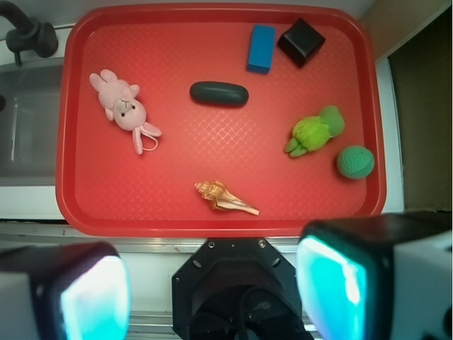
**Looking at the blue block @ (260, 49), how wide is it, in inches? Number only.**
1.2

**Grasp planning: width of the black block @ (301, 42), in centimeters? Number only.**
4.6

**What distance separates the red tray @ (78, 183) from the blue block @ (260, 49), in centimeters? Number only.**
28.5

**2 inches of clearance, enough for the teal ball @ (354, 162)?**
yes

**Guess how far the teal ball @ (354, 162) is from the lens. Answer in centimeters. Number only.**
26.3

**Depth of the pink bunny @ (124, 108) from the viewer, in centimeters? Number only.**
25.7

